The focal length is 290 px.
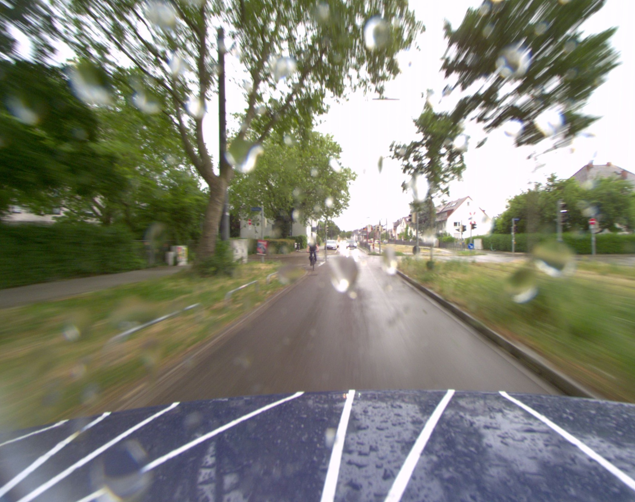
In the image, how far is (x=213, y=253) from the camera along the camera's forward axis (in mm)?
12146

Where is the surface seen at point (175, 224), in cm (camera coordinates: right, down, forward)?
(-726, -141, 1642)

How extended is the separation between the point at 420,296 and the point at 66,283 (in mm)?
11409

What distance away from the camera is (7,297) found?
8.49 m

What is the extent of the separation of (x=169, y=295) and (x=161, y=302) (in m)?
0.92

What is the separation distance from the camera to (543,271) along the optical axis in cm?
1254

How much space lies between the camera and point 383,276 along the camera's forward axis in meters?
12.3

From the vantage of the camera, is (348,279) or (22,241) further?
(348,279)

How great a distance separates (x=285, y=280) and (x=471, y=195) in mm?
69403

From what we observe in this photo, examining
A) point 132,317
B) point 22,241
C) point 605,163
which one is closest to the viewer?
point 132,317

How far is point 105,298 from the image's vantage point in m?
8.42

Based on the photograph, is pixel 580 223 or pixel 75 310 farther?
pixel 580 223

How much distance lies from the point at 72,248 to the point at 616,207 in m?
39.6

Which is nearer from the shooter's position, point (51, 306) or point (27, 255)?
point (51, 306)

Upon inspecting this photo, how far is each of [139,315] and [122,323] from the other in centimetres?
43

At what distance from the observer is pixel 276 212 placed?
33893mm

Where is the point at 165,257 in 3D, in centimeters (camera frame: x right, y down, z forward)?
(-743, 34, 1583)

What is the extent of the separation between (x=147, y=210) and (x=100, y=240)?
501cm

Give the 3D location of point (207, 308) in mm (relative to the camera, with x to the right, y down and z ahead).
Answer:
(-2443, 1302, 7115)

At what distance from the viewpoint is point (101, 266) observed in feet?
39.6

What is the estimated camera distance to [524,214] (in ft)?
102

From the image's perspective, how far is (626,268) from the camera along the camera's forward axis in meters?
11.8

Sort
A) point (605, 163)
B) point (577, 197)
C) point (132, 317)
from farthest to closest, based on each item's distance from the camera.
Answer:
1. point (605, 163)
2. point (577, 197)
3. point (132, 317)
